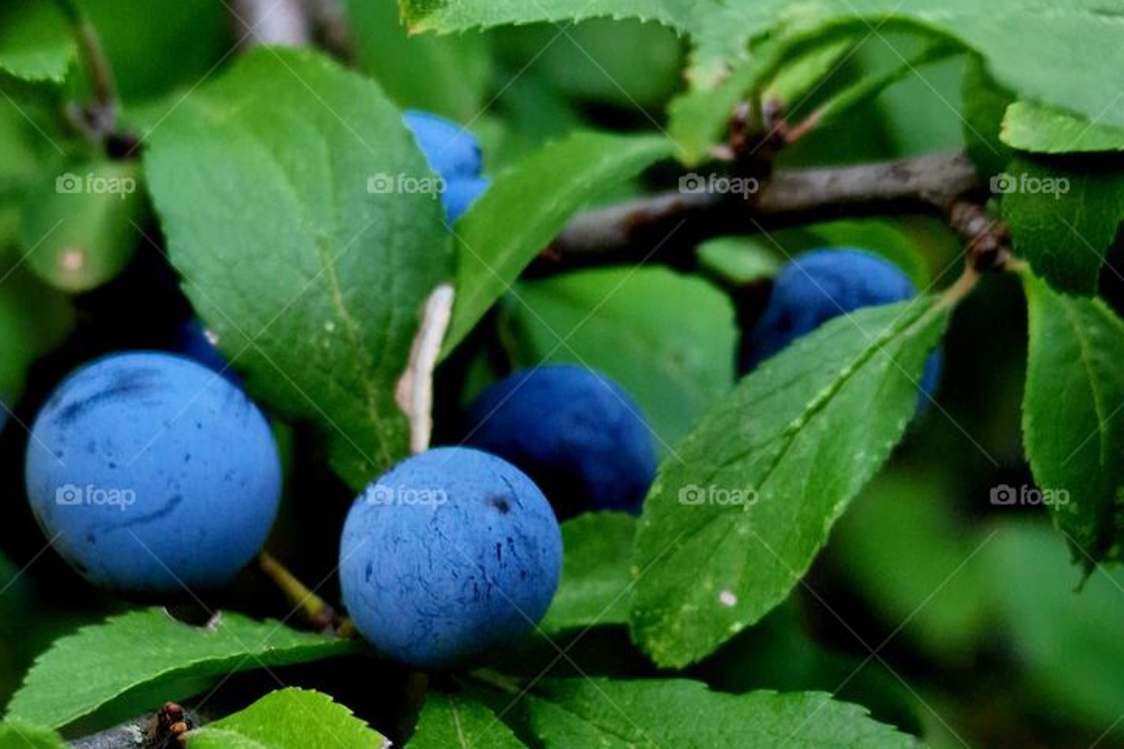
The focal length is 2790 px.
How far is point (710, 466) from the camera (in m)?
0.137
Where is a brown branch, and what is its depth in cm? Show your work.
Position in the image: (777, 206)
Edge pixels: (534, 262), (986, 182)
Apparent span = √((986 − 534)² + (262 − 182)²) = 459 px
True span ≈ 2.5 cm
Distance = focal length × true span / apparent span = 2790 × 2.5 / 459 = 15.2 cm
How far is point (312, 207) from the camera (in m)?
0.144
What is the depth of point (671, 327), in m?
0.170
